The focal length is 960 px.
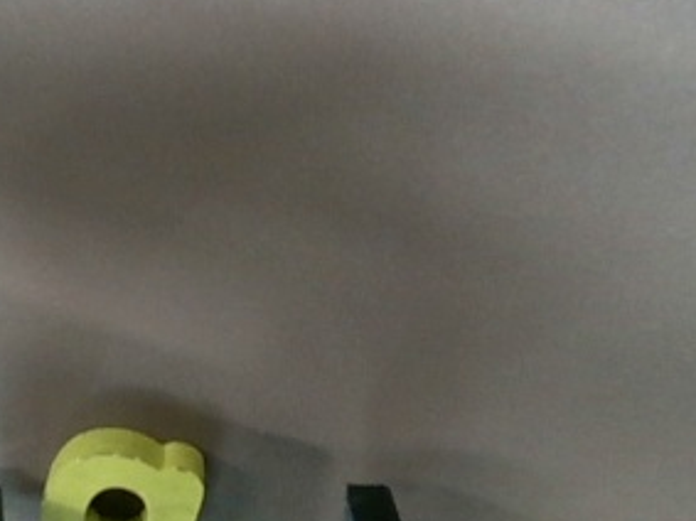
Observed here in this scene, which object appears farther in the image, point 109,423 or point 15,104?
point 109,423

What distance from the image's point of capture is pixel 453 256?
0.153 m

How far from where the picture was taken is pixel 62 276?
145mm

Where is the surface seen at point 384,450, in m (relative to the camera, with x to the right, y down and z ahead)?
(0.006, 0.032, 0.165)

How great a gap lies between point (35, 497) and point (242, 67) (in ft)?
0.267

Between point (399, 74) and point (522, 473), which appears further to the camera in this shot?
point (522, 473)

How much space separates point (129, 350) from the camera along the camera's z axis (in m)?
0.152

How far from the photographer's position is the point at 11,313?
14.7cm

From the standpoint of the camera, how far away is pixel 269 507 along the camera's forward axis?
0.166m

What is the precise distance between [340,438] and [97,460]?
40 millimetres

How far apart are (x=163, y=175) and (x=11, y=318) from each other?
0.034 meters

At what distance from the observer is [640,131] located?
14.9cm

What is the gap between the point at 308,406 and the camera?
0.160 meters

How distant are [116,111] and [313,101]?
0.029 metres

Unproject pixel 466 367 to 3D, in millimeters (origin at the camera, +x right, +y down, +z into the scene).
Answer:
(19, 17, 161)

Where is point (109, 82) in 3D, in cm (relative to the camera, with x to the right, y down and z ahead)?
(-3.5, -2.6, 13.5)

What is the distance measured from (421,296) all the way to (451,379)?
1.6 centimetres

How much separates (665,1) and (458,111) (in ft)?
0.110

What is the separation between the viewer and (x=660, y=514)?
0.176m

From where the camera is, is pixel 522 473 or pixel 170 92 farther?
pixel 522 473

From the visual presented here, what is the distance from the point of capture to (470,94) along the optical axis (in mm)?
143
